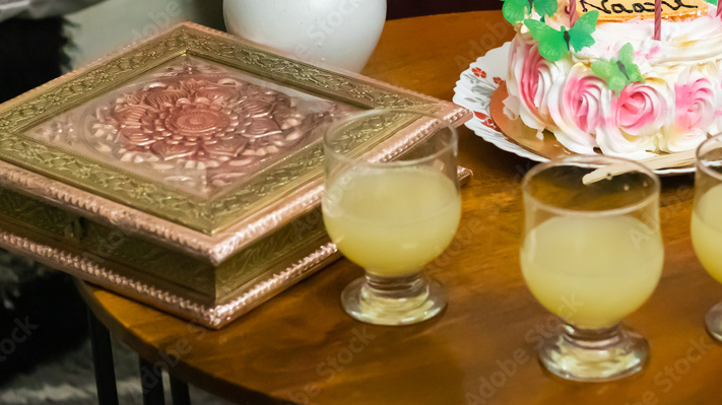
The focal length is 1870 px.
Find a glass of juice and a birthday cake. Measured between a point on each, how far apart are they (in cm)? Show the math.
Glass of juice: pixel (592, 259), depth: about 91.3 cm
Birthday cake: pixel (632, 54), depth: about 108.3 cm
Gap in the image plane: about 10.9 cm
Depth gap = 108.3 - 91.3 = 17.0 cm
Distance = sqrt(gap in the image plane^2 + depth gap^2) = sqrt(10.9^2 + 17.0^2) = 20.2 cm
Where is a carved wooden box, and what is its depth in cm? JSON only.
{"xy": [169, 170], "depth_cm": 102.8}
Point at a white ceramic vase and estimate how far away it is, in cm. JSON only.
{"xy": [310, 13], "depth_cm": 118.7}
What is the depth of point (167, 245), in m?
0.973
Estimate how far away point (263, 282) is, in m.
1.000
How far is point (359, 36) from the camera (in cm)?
120.9
